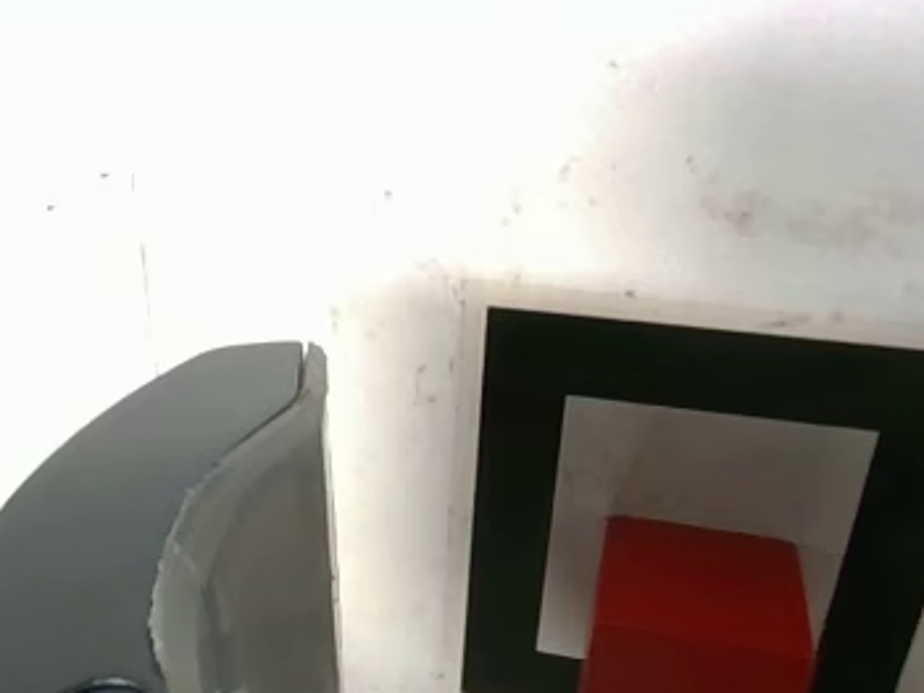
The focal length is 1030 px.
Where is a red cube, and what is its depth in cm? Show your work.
Position in the image: (698, 670)
Endpoints: (590, 643), (808, 679)
Size in pixels = sqrt((808 - 590)^2 + (679 - 643)^2) = 221 px
Physical size ≈ 4.0 cm
Distance from the camera = focal length * physical size / size in pixels = 1030 * 4.0 / 221 = 18.6 cm
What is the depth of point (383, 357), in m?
0.23
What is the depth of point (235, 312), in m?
0.24
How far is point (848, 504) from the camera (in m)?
0.21
